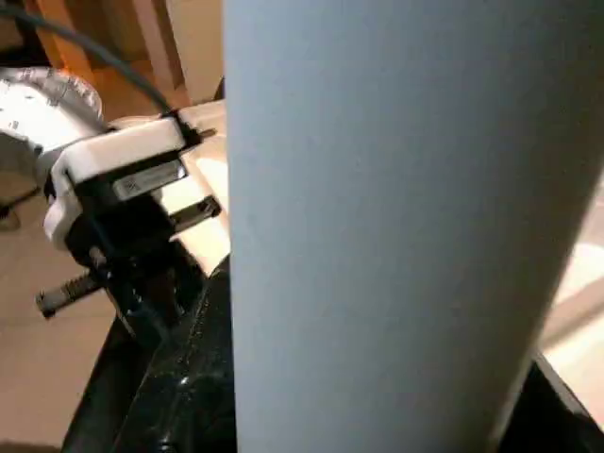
Q1. Estimate the distance from the camera to the held leg at x=396, y=216. [inches] No need to be exact.
A1. 2

Q2. Find the distance between the point at x=406, y=244 and the camera. [inches] No need to be exact.
A2. 2

Q3. Distance from the point at x=502, y=169 to the point at x=303, y=109? [inches] No need to be exact.
A3. 1

